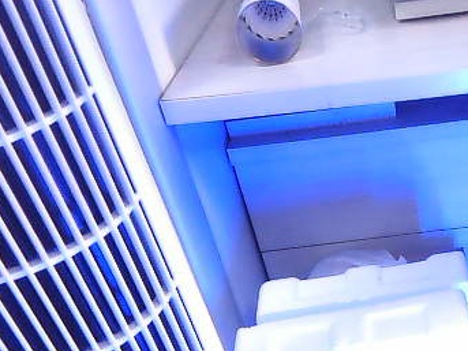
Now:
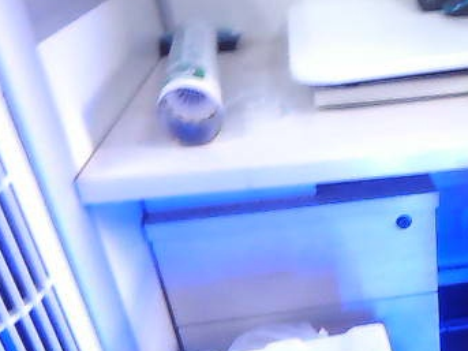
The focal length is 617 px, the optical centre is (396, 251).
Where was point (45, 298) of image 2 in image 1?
[133, 213]
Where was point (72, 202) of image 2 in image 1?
[157, 122]
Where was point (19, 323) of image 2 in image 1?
[109, 236]
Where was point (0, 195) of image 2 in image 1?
[84, 106]
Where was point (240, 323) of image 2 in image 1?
[321, 248]
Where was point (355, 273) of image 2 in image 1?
[435, 200]
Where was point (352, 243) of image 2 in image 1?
[433, 168]
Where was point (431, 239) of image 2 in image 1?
out of view
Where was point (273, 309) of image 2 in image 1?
[353, 235]
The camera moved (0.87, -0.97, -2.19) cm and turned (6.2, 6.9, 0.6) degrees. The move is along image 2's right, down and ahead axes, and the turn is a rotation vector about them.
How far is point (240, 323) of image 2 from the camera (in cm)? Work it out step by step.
Match in image 1: (321, 248)
Lens distortion: small
With the camera's turn undone = (321, 248) rotated by (-6.2, -6.9, -0.6) degrees = (244, 317)
Parallax in y = 317 - 323 = -6 px, too small to triangulate
Estimated depth: about 92.2 cm
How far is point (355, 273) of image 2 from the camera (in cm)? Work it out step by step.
Match in image 1: (435, 200)
Lens distortion: small
With the camera's turn undone = (435, 200) rotated by (-6.2, -6.9, -0.6) degrees = (360, 267)
Parallax in y = 267 - 273 = -6 px, too small to triangulate
Estimated depth: about 91.1 cm
